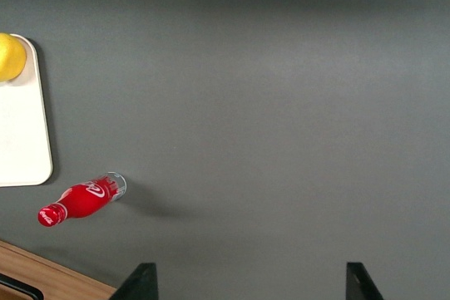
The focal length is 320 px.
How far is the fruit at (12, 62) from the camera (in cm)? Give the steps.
Real span ~ 7.4 cm
Endpoints: (12, 36), (12, 80)
Apparent span = 80 - 36 = 44 px
Distance = focal length * real span / apparent span = 320 * 7.4 / 44 = 53.8 cm
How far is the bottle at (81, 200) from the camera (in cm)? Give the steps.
Real span ~ 5.3 cm
Endpoints: (74, 184), (89, 215)
Apparent span = sqrt((89 - 74)**2 + (215 - 184)**2) = 34 px
Distance = focal length * real span / apparent span = 320 * 5.3 / 34 = 49.9 cm
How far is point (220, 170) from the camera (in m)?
0.606
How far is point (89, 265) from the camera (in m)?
0.617
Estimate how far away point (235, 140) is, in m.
0.600
